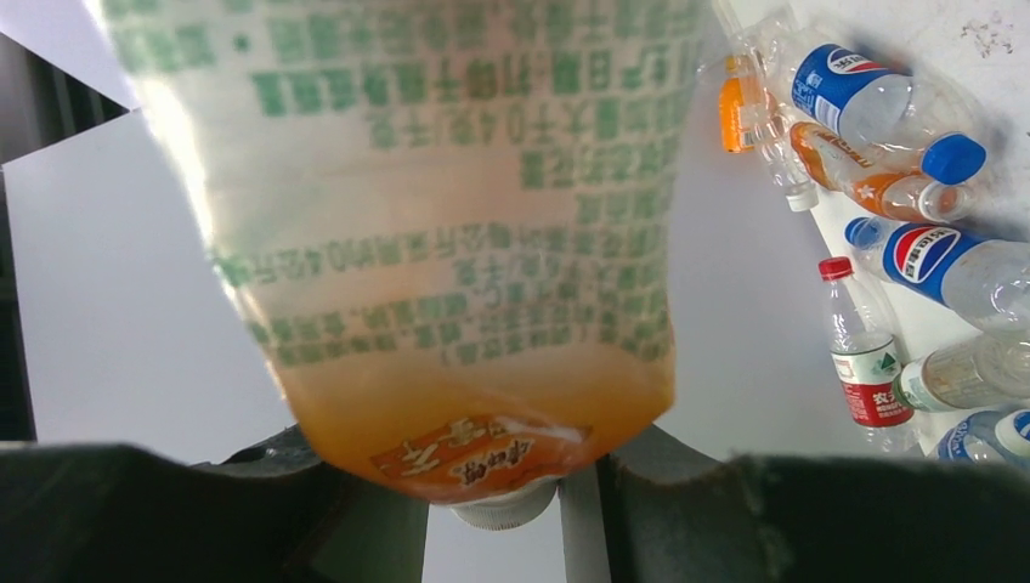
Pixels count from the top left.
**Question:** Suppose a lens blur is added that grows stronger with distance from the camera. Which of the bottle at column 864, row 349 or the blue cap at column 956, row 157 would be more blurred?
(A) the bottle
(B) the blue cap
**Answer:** A

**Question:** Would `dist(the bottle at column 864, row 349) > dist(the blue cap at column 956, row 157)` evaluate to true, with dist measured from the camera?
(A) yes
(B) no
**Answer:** A

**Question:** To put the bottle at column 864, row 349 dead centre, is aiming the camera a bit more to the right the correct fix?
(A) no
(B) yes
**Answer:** B

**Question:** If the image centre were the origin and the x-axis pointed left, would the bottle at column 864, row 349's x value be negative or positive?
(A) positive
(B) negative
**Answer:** B

